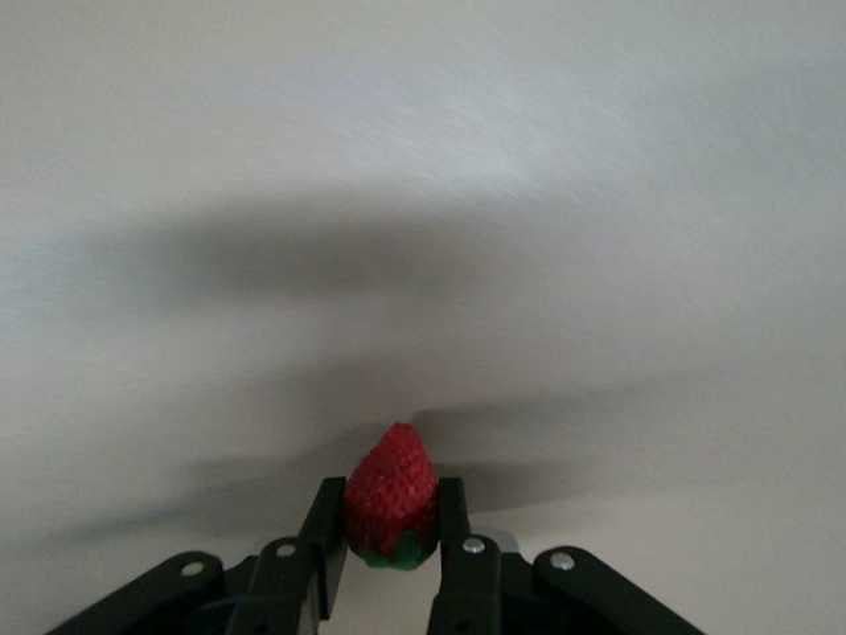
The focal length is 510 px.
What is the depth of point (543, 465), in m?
0.162
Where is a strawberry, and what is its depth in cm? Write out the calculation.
Location: (391, 488)
Edge pixels: (390, 427), (390, 566)
Span in pixels = 566 - 427 = 139 px
Physical span ≈ 3.8 cm
Distance from the camera = focal length · physical span / span in pixels = 510 · 3.8 / 139 = 13.9 cm
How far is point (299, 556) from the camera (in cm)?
11.4
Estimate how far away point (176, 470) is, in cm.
16.1
